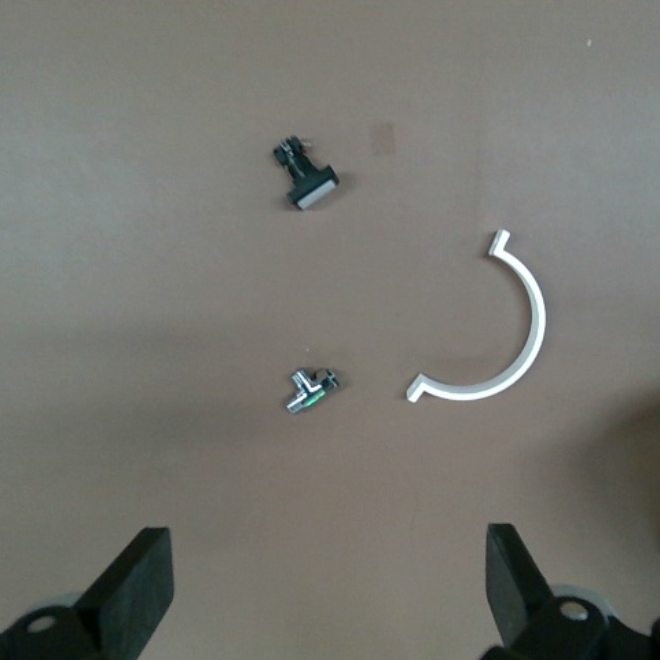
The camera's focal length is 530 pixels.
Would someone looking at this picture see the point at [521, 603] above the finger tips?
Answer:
no
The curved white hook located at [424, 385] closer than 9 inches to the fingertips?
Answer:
no
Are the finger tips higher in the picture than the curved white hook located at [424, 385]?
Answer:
no
